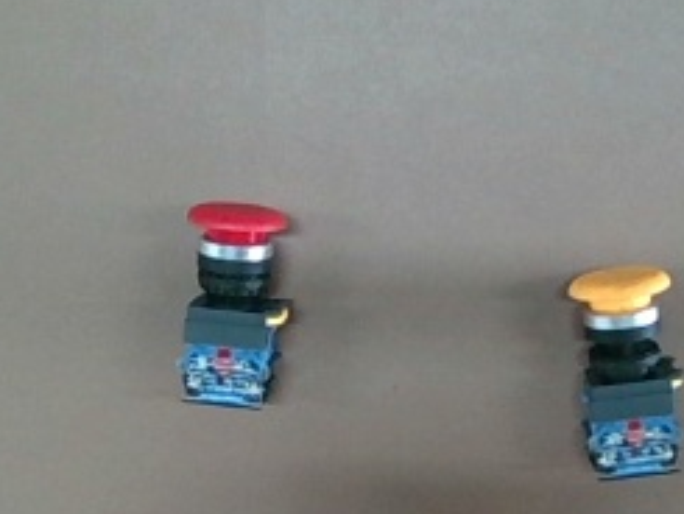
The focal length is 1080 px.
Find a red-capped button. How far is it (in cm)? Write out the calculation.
Pixel: (230, 224)
Opposite edges: (194, 223), (288, 223)
Apparent span = 288 - 194 = 94 px
Actual span: about 3.6 cm
Depth = focal length * actual span / apparent span = 1080 * 3.6 / 94 = 41.4 cm
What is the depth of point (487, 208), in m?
0.432
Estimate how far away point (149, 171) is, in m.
0.437
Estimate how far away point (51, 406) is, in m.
0.465
